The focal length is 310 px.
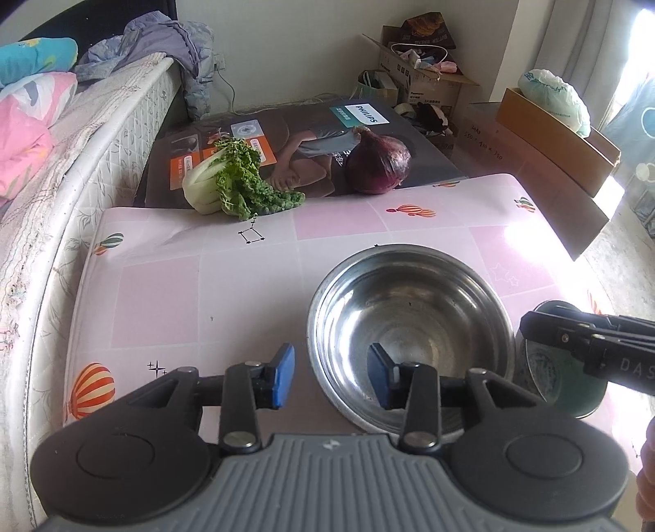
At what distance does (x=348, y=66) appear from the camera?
1.354 m

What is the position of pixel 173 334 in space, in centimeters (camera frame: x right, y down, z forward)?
(-14.6, 5.1, 25.7)

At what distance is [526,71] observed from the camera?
91.4cm

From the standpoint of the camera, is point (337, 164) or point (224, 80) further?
point (224, 80)

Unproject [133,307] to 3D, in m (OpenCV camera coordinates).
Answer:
(-0.202, 0.029, 0.268)

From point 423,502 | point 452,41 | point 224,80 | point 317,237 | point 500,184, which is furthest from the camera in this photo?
point 224,80

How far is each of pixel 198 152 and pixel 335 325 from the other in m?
0.455

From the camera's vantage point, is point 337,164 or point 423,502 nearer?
point 423,502

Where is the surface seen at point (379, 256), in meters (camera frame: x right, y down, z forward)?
(0.042, -0.020, 0.259)

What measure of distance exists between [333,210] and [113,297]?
0.283 metres

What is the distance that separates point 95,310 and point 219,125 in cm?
46.3

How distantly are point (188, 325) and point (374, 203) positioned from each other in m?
0.274

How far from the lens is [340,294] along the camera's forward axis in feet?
0.808

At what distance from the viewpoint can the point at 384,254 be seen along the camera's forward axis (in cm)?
26.0

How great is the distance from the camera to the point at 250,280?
0.292 metres

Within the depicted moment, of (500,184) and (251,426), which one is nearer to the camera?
(251,426)

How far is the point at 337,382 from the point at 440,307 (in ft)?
0.412

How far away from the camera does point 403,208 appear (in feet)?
1.245

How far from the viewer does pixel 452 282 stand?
26.2cm

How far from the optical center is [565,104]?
573 millimetres

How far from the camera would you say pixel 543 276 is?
316mm

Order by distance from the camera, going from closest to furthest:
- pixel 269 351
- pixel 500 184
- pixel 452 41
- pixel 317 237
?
pixel 269 351 < pixel 317 237 < pixel 500 184 < pixel 452 41

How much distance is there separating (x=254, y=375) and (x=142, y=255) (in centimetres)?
29.1
